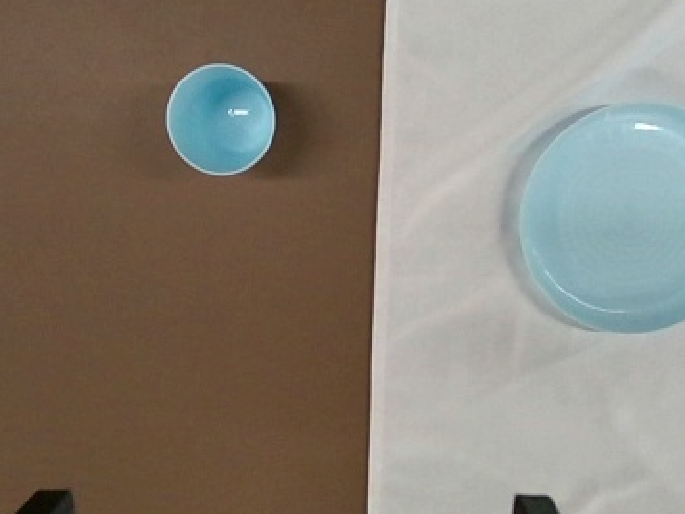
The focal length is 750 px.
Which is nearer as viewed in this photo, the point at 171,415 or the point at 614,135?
the point at 614,135

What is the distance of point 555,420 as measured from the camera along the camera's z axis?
63.7 centimetres

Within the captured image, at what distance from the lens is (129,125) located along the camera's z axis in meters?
0.607

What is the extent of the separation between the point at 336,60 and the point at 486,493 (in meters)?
0.391

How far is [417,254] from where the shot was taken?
0.616 meters

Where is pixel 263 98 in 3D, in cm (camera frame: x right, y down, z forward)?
(-6.2, -12.5, 58.9)

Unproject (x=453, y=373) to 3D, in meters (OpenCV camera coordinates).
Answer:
(0.094, 0.099, 0.632)

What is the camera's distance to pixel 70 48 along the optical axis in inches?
23.53

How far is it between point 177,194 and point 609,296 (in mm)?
366

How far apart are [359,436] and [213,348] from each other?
0.147 metres

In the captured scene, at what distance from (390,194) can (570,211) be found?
0.147m

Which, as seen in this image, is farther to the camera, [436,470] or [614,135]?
[436,470]

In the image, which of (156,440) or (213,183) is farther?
(156,440)

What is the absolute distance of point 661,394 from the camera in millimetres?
629

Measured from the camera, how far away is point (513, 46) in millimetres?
586

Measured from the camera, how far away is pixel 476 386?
0.634 m

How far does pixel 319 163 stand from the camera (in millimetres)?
607

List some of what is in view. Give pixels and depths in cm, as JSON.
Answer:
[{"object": "blue plate", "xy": [636, 219], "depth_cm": 60.2}, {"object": "cup", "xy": [221, 119], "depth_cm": 59.8}]
